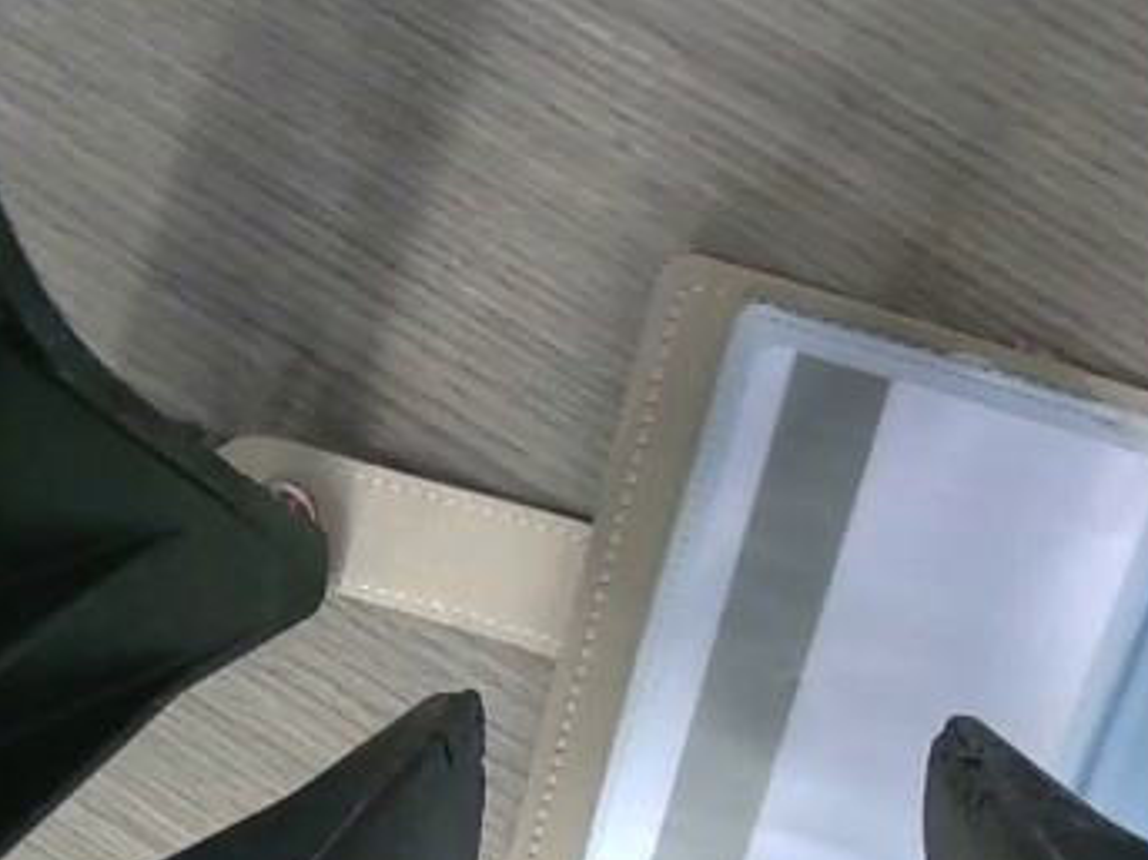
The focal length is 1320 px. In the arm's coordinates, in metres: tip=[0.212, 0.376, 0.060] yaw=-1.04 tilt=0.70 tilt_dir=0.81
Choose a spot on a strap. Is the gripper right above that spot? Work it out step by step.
Strap: pixel (430, 550)
Spot straight below the gripper: (768, 652)
Error right in the image ≈ -0.052 m
Error up in the image ≈ 0.013 m
Image right, in the arm's axes = (cos(yaw), sin(yaw)) = (cos(-1.04), sin(-1.04)) = (0.506, -0.862)
Image up, in the arm's axes = (-sin(yaw), cos(yaw)) = (0.862, 0.506)
Move = error right × image right + error up × image up = -0.052 × (0.506, -0.862) + 0.013 × (0.862, 0.506) = (-0.015, 0.051) m
Target = tip + move = (0.212, 0.376) + (-0.015, 0.051) = (0.197, 0.427) m
Length of the move = √((-0.015)² + 0.051²) = 0.053 m
Lined up (within 0.02 m)? 0.053 ≥ 0.02, so no
